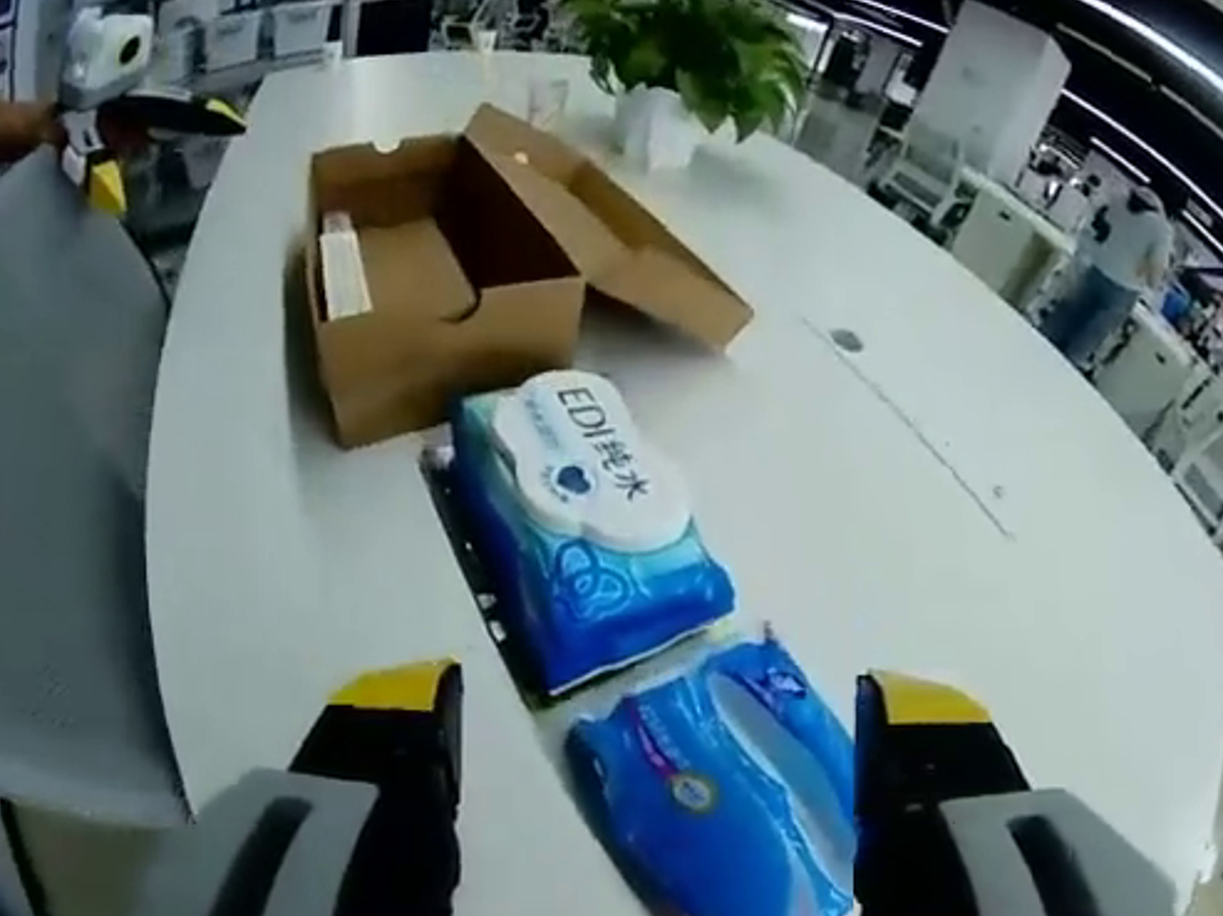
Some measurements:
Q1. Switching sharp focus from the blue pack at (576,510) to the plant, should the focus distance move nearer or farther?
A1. Farther.

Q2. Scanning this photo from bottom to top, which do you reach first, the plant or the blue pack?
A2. The blue pack.

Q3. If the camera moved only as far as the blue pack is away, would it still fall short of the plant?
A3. Yes.

